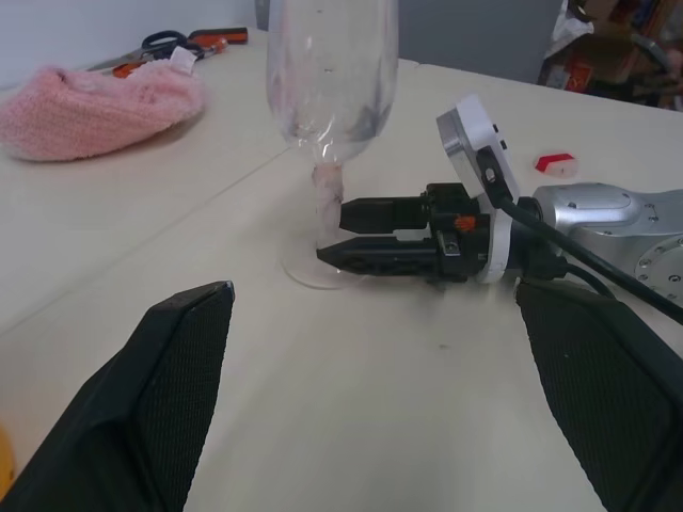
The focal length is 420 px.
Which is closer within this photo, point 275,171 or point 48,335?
point 48,335

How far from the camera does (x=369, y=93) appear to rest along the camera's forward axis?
20.4cm

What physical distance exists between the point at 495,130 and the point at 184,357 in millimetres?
196

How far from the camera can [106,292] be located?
27.4 cm

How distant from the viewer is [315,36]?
18.4 cm

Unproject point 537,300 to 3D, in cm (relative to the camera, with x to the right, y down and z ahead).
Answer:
(4.3, 1.0, 9.4)

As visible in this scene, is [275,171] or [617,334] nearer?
[617,334]

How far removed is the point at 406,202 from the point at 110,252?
0.214m

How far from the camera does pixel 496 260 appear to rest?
241mm

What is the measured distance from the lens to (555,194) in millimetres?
251

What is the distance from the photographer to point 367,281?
0.290 meters

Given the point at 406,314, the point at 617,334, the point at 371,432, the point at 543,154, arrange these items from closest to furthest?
the point at 617,334, the point at 371,432, the point at 406,314, the point at 543,154

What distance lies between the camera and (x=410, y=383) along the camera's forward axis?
0.231m

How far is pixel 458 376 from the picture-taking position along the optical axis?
0.235 metres

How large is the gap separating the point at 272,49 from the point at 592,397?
18.5 centimetres

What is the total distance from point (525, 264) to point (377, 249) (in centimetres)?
9.0

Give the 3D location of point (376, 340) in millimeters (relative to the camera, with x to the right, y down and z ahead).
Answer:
(19, 51, 252)

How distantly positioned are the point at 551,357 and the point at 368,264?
17.2 cm

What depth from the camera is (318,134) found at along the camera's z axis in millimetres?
211

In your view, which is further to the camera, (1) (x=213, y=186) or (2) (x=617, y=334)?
(1) (x=213, y=186)

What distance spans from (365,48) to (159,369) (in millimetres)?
173

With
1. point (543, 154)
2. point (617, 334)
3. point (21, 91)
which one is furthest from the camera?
point (543, 154)

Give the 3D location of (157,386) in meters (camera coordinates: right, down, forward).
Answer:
(-0.028, 0.020, 0.063)
